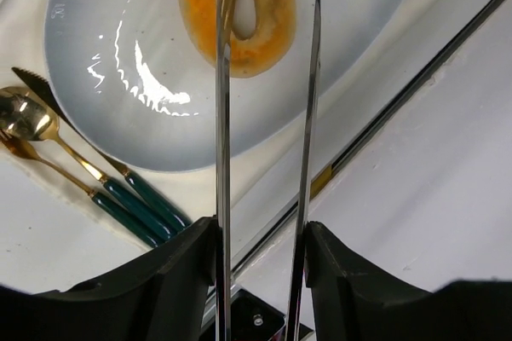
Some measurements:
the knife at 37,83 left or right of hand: left
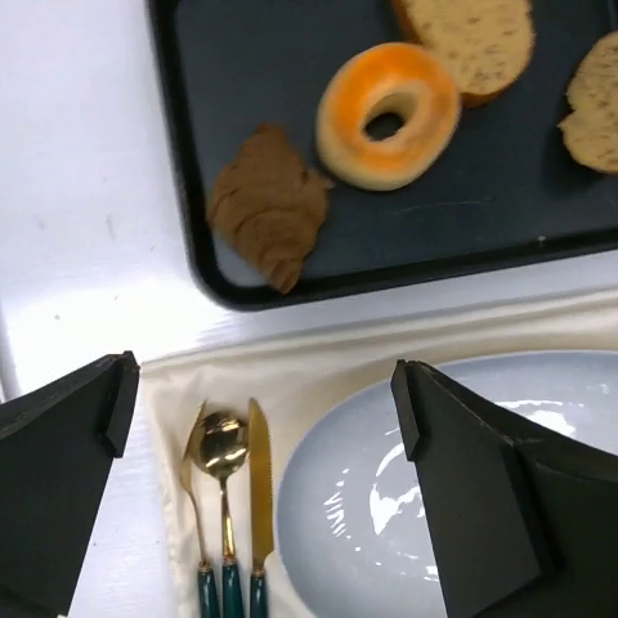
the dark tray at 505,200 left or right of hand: right
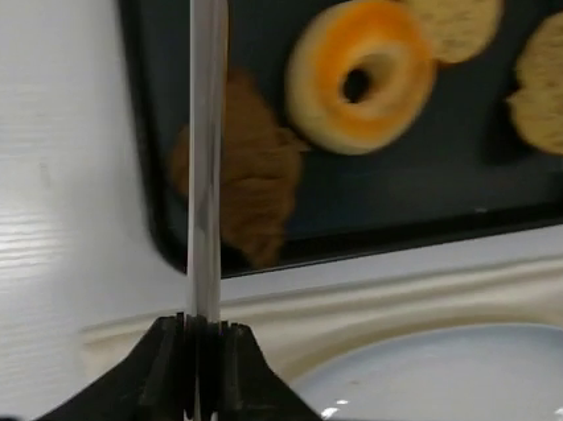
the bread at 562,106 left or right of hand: right
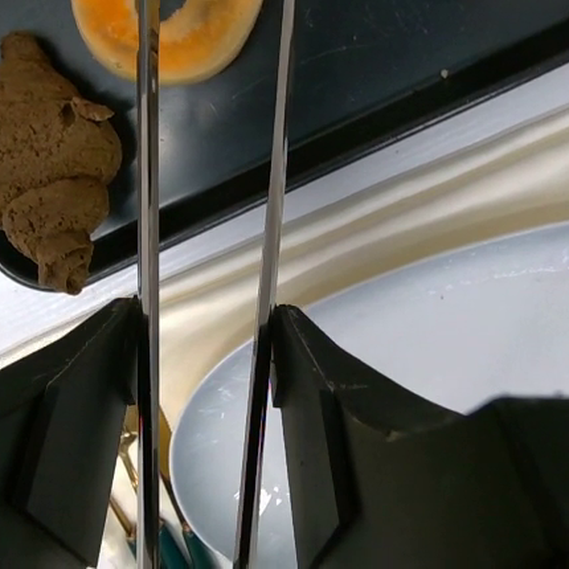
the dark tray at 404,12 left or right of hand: right
